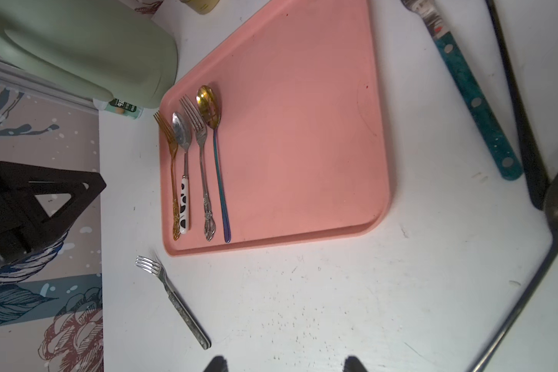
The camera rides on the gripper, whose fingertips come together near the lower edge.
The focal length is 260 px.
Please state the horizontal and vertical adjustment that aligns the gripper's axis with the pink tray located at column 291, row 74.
right: 0.3 inches, up: 3.8 inches

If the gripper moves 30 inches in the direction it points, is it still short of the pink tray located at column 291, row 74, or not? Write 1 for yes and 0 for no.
0

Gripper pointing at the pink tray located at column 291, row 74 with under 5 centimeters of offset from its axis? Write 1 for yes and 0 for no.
0

